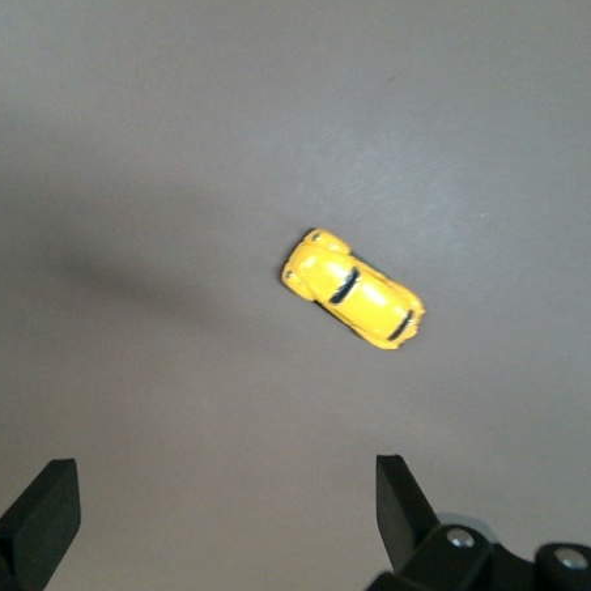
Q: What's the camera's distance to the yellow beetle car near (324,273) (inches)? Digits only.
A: 13.2
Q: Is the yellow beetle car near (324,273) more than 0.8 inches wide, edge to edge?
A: yes
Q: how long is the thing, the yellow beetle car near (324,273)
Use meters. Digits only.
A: 0.103
